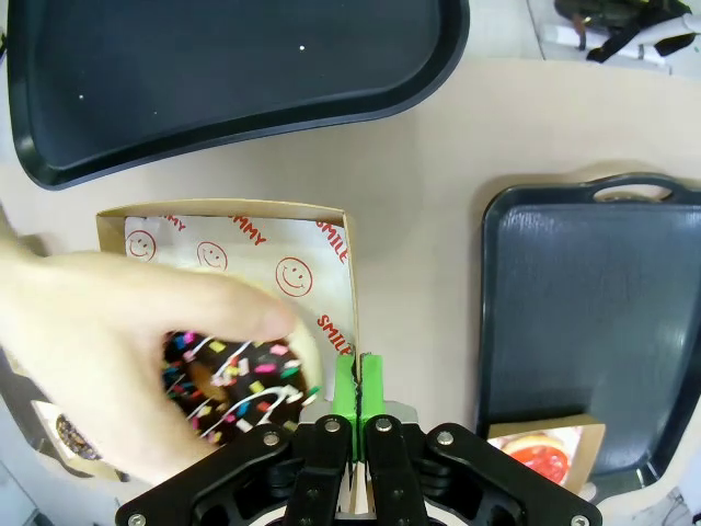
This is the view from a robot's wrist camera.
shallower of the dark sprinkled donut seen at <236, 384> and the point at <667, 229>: dark sprinkled donut seen at <236, 384>
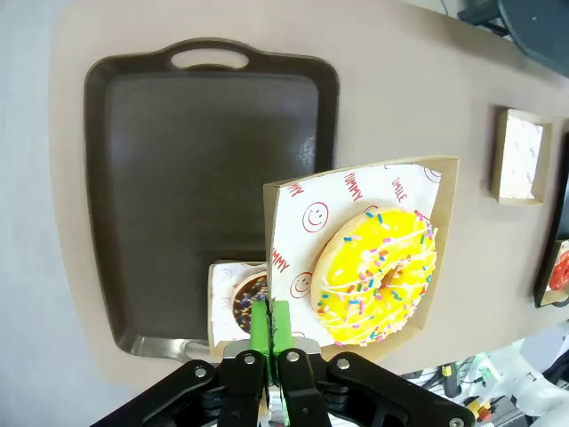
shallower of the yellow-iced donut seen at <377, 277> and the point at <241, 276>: yellow-iced donut seen at <377, 277>
